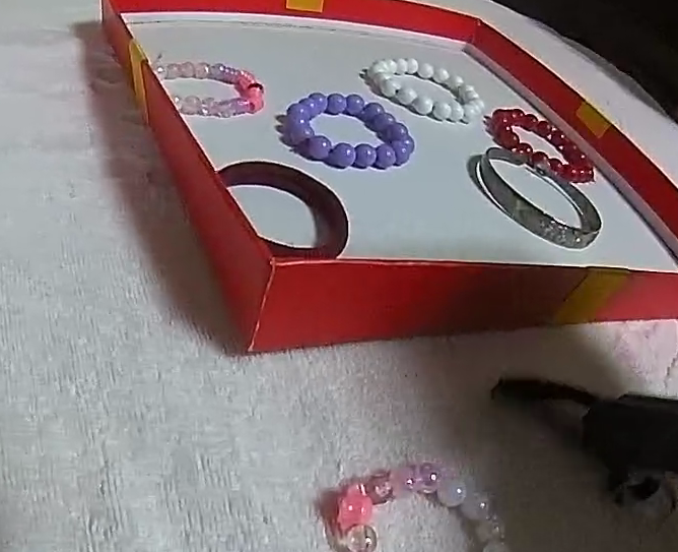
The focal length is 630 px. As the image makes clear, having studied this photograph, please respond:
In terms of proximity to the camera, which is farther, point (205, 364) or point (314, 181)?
point (314, 181)

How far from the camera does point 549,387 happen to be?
0.644 ft

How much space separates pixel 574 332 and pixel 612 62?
905 millimetres

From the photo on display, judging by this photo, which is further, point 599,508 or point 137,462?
point 599,508

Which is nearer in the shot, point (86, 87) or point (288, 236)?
point (288, 236)

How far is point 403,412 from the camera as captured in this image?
17.3 centimetres

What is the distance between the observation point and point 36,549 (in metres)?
0.12

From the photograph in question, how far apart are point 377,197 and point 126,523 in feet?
0.50

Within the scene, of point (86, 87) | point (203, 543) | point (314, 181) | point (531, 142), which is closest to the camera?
point (203, 543)

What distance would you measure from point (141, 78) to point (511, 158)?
0.567ft

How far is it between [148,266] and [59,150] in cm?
8.1

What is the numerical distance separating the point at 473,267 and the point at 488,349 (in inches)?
1.57

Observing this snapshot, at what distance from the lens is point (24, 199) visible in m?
0.20

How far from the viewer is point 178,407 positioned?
0.505ft

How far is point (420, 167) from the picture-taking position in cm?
26.7

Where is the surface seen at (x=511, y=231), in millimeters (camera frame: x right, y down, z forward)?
(72, -21, 254)

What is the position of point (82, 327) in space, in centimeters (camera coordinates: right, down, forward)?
(-7.2, 1.3, 16.5)

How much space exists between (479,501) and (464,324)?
0.06 m

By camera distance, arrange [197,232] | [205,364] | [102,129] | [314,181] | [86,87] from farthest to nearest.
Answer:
[86,87] → [102,129] → [314,181] → [197,232] → [205,364]

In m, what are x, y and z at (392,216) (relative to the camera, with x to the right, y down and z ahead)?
(0.020, -0.023, 0.232)

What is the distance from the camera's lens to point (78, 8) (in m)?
0.37

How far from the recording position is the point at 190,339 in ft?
0.57

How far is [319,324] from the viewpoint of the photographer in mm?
170
